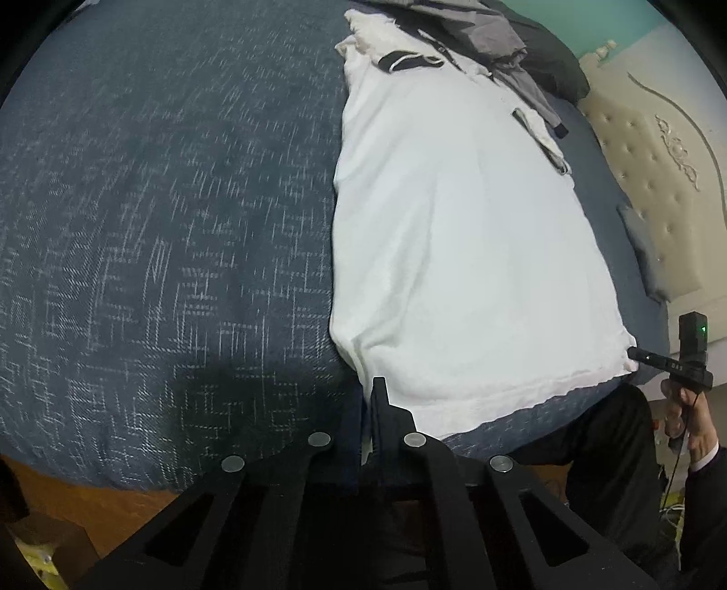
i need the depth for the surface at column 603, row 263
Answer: Roughly 14.9 inches
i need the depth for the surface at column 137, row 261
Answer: Roughly 4.4 inches
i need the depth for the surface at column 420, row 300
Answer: Roughly 6.8 inches
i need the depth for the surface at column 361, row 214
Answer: Roughly 6.9 inches
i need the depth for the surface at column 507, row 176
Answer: Roughly 11.1 inches
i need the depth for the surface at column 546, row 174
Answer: Roughly 13.7 inches
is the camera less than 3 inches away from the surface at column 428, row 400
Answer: No
